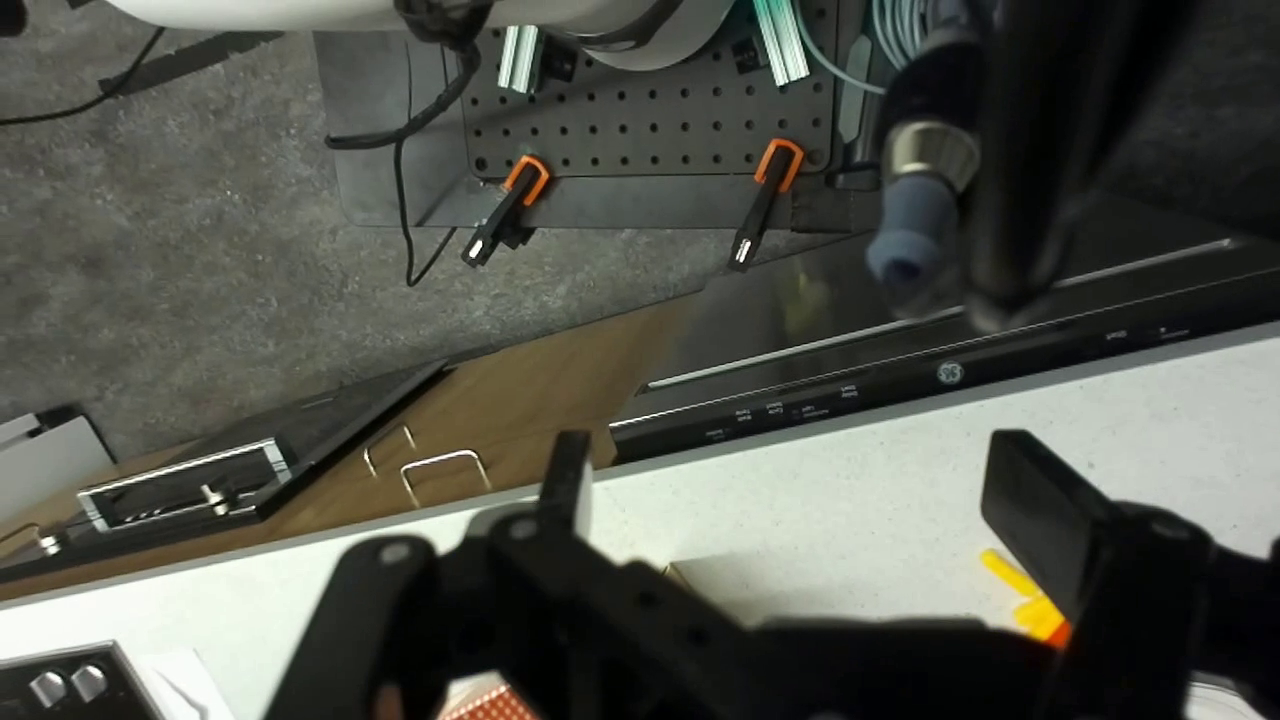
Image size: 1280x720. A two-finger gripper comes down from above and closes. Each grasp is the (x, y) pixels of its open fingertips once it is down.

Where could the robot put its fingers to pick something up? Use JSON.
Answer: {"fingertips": [[417, 103], [433, 140]]}

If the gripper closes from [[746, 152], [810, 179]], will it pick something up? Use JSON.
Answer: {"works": false, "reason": "off_balance"}

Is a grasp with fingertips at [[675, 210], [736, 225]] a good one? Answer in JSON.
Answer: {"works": false, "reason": "finger_hits_object"}

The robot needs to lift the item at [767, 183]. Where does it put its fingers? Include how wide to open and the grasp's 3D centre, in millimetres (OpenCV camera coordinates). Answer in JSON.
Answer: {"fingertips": [[738, 202], [784, 218]], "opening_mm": 38, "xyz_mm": [95, -121, 591]}

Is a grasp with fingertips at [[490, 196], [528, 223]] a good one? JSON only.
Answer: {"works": true}

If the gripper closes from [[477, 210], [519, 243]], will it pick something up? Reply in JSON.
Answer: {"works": true}

